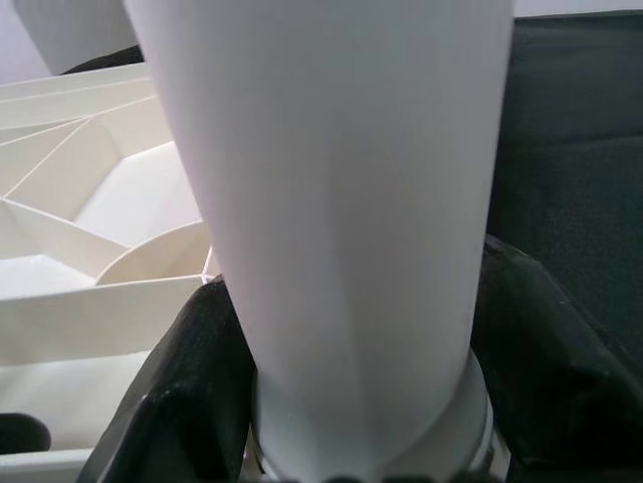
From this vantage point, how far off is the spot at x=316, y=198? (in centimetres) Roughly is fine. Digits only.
5

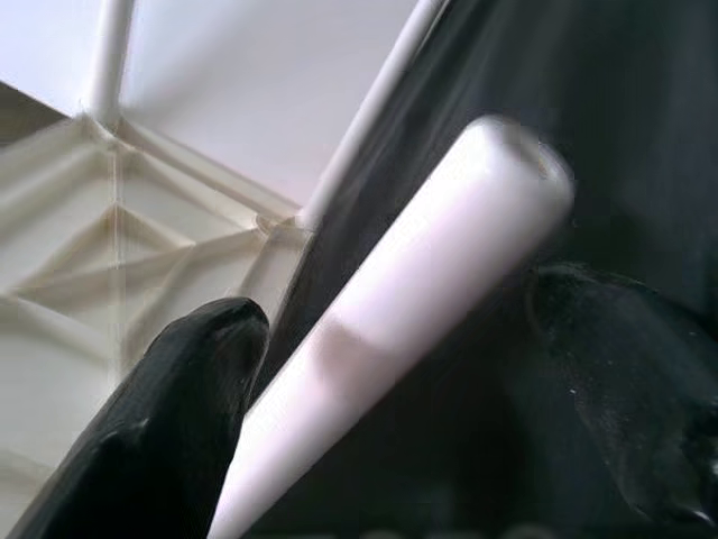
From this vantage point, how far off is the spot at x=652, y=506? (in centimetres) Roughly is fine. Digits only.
6

